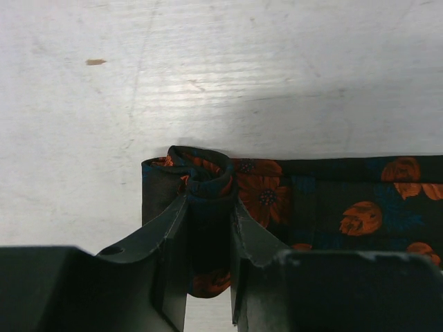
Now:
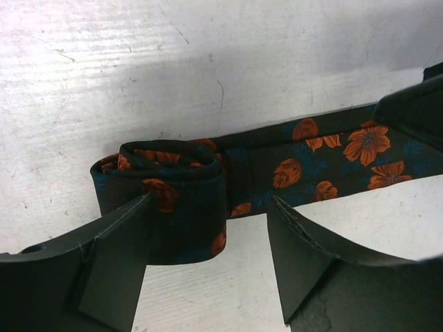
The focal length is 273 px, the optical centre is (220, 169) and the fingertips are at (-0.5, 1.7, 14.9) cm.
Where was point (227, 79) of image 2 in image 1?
[358, 117]
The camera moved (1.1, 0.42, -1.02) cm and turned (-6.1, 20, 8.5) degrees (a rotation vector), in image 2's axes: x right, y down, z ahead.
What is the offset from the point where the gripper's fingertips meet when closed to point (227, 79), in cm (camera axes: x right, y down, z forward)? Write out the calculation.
In image 1: (358, 117)
Lens distortion: small
Corrected for the turn = (358, 117) rotated by (6.1, -20, -8.5) degrees = (245, 81)
Parallax in x = 245 - 227 = 18 px
Pixels from centre = 245 - 220 = 25 px
Depth = (focal length * move right - pixels from centre * move ahead) / parallax = (273 * 1.1 - 25 * (-1.02)) / 18 = (300.3 - (-25.5)) / 18 = 325.8 / 18 = 18.1 cm
Right of the camera = (x - centre x) * depth / focal length = (227 - 220) * 18.1 / 273 = 0.5 cm
Down from the camera = (y - centre y) * depth / focal length = (79 - 169) * 18.1 / 273 = -6.0 cm
Offset = (right, down, depth) - fingertips = (0.5, -6.0, 18.1) - (-0.5, 1.7, 14.9) = (1.0, -7.7, 3.2) cm
Between the fingers? no
